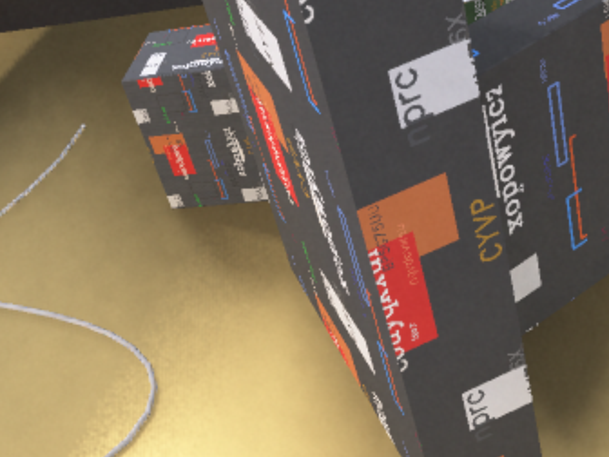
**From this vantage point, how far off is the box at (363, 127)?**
From the lens, the box at (363, 127) is about 32.1 cm away.

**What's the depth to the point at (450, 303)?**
The range from the camera to the point at (450, 303) is 37.6 cm.

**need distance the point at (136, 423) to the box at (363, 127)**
Going straight from the point at (136, 423) to the box at (363, 127) covers 27.3 cm.

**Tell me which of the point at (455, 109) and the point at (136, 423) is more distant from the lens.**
Comparing the point at (455, 109) with the point at (136, 423), the object at greater depth is the point at (136, 423).

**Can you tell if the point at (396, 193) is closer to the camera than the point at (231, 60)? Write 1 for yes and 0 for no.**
1

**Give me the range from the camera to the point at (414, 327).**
The estimated depth of the point at (414, 327) from the camera is 37.6 cm.

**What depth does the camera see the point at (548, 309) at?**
The estimated depth of the point at (548, 309) from the camera is 52.2 cm.

